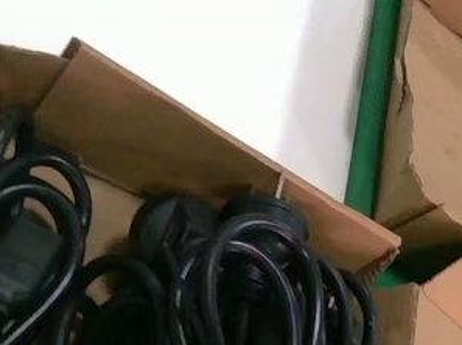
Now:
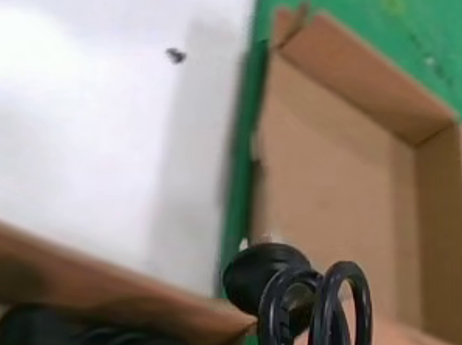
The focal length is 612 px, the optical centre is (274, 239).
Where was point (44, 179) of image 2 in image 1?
[181, 78]
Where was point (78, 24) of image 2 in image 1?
out of view
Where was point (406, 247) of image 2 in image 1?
out of view
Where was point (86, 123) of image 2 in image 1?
[223, 29]
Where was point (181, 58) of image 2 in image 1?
out of view
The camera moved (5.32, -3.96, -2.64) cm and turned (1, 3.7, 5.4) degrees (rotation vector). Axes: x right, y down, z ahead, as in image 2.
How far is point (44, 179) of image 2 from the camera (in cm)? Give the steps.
Same point in image 1: (181, 78)
Lens distortion: small
With the camera's turn undone = (181, 78) rotated by (-1, -3.7, -5.4) degrees = (126, 99)
Disparity in x = 126 − 44 = 82 px
Pixels from centre = 126 − 274 = -148 px
Depth = (focal length × move right − pixels from centre × move ahead) ÷ disparity = (612 × 5.32 − (-148) × (-2.64)) ÷ 82 = (3255.84 − 390.72) ÷ 82 = 2865.12 ÷ 82 = 34.9 cm
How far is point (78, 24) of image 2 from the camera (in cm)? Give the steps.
Same point in image 1: out of view, so can't triangulate
Estimated depth ≈ 40.5 cm
